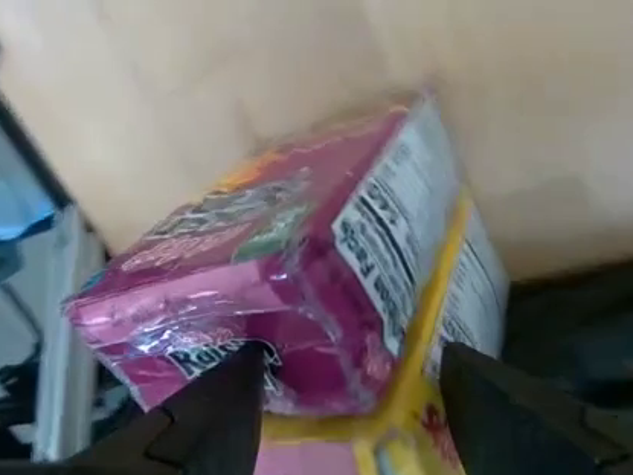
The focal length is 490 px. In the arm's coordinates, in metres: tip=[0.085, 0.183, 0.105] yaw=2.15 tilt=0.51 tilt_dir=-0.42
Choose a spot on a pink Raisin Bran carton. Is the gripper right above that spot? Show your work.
Pink Raisin Bran carton: pixel (285, 264)
Going straight down, the gripper lands at: (349, 360)
Offset right in the picture ~ -0.011 m
Offset up in the picture ~ 0.027 m
Picture right, in the arm's axes = (cos(yaw), sin(yaw)) = (cos(2.15), sin(2.15)) = (-0.547, 0.837)
Picture up, in the arm's axes = (-sin(yaw), cos(yaw)) = (-0.837, -0.547)
Move = offset right * picture right + offset up * picture up = -0.011 * (-0.547, 0.837) + 0.027 * (-0.837, -0.547) = (-0.017, -0.024) m
Goal = tip + move = (0.085, 0.183) + (-0.017, -0.024) = (0.068, 0.159) m
Length of the move = sqrt((-0.017)**2 + (-0.024)**2) = 0.029 m
Lined up (within 0.02 m)? 0.029 >= 0.02, so no
